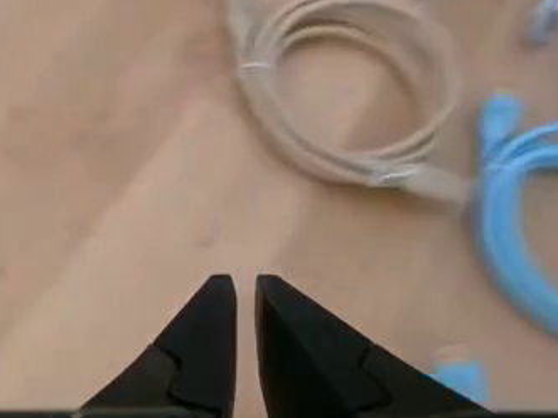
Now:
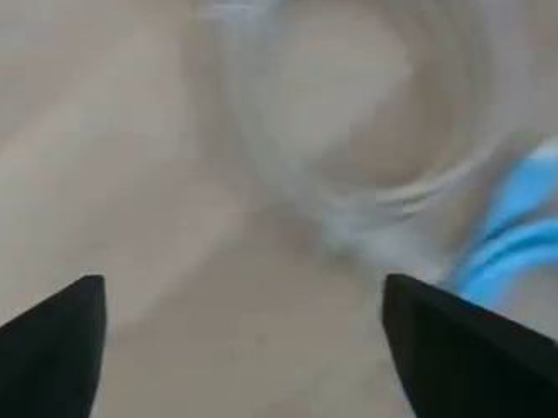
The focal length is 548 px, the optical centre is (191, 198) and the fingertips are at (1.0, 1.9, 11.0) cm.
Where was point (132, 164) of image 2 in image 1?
[217, 177]
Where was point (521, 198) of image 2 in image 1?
[498, 129]
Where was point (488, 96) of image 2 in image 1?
[441, 76]
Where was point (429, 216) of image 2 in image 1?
[440, 154]
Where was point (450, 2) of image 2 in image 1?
[389, 30]
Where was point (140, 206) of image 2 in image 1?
[233, 203]
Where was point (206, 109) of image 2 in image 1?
[254, 131]
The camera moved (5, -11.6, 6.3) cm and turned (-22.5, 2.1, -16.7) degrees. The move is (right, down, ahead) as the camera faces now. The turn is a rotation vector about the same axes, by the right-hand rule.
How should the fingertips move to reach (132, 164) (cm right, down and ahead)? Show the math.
Same point in image 1: (217, 177)
Lens distortion: small
Corrected for the turn = (217, 177) rotated by (22.5, -2.1, 16.7) degrees = (237, -44)
Disparity in y = -44 - 164 = -208 px
Pixels from centre = -44 - 198 = -242 px
Depth = (focal length * move down - pixels from centre * move ahead) / disparity = (548 * (-11.6) - (-242) * 6.3) / (-208) = (-6356.8 - (-1524.6)) / (-208) = -4832.2 / (-208) = 23.2 cm
Right of the camera = (x - centre x) * depth / focal length = (132 - 191) * 23.2 / 548 = -2.5 cm
Down from the camera = (y - centre y) * depth / focal length = (164 - 198) * 23.2 / 548 = -1.4 cm
From the fingertips = (right, down, depth) - fingertips = (-2.5, -1.4, 23.2) - (1.0, 1.9, 11.0) = (-3.5, -3.3, 12.2) cm
Would the fingertips close on that exact spot? no
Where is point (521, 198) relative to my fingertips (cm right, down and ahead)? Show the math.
Same point in image 1: (498, 129)
Lens distortion: small
Corrected for the turn = (498, 129) rotated by (22.5, -2.1, 16.7) degrees = (541, -3)
Disparity in y = -3 - 198 = -201 px
Pixels from centre = -3 - 198 = -201 px
Depth = (focal length * move down - pixels from centre * move ahead) / disparity = (548 * (-11.6) - (-201) * 6.3) / (-201) = (-6356.8 - (-1266.3)) / (-201) = -5090.5 / (-201) = 25.3 cm
Right of the camera ≈ 15.4 cm
Down from the camera ≈ 0.0 cm
From the fingertips = (right, down, depth) - fingertips = (15.4, 0.0, 25.3) - (1.0, 1.9, 11.0) = (14.4, -1.9, 14.3) cm
Would the fingertips close on that exact spot? no
